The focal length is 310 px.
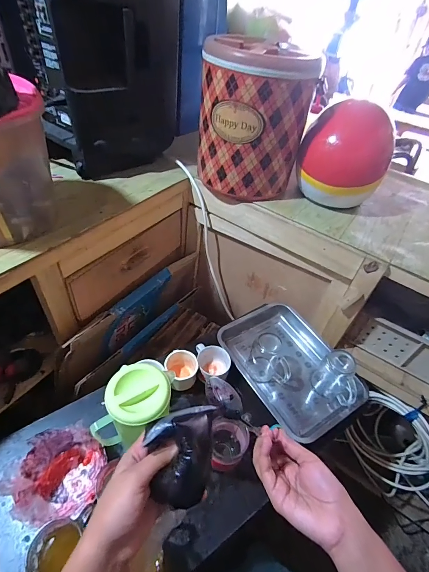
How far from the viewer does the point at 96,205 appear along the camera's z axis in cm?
74.2

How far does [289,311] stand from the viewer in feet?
3.041

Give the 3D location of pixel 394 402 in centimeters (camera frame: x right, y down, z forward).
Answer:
(54.1, 35.1, 93.5)

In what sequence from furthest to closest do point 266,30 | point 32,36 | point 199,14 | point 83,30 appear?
point 199,14
point 266,30
point 32,36
point 83,30

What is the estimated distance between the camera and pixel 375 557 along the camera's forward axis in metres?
0.302

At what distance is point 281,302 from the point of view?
98.6cm

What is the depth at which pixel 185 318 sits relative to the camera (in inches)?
42.05

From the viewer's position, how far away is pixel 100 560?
0.888ft

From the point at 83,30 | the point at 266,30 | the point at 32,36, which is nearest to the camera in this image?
the point at 83,30

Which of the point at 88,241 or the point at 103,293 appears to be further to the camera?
the point at 103,293

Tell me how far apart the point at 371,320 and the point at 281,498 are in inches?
26.61

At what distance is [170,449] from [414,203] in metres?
1.005

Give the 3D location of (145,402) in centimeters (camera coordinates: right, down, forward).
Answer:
(-11.7, 19.8, 52.7)

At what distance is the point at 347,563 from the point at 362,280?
0.587 meters

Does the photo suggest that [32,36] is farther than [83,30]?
Yes

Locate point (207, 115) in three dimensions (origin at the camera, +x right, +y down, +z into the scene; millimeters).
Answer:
(-17, -412, 749)

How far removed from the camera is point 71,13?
60.9 cm

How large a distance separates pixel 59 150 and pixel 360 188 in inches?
33.50

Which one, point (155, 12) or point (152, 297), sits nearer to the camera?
point (155, 12)

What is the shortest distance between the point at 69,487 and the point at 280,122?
879mm

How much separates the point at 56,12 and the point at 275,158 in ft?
1.746

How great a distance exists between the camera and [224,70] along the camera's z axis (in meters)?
0.666

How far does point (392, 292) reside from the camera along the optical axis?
3.274ft
